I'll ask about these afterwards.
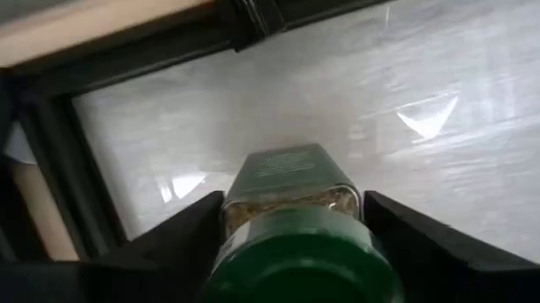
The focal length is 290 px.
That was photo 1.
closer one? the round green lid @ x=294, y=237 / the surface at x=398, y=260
the round green lid @ x=294, y=237

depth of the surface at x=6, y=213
16.8 cm

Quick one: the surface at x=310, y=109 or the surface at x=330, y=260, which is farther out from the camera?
the surface at x=310, y=109

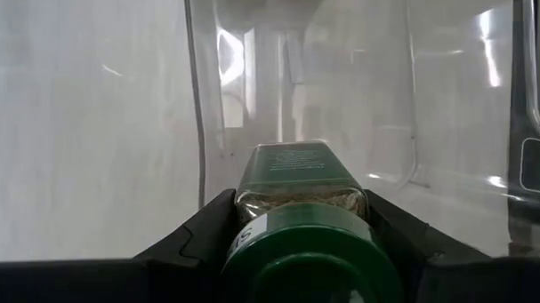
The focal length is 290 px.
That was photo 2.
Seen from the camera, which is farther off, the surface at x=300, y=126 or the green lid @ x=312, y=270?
the surface at x=300, y=126

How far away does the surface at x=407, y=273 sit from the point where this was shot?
7.1 cm

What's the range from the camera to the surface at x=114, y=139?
19.7 cm

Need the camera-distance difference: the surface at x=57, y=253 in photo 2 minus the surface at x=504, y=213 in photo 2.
-4.9 cm

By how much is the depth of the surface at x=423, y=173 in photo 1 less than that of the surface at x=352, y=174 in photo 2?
5.7 cm

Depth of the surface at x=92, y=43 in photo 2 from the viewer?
19.4 cm

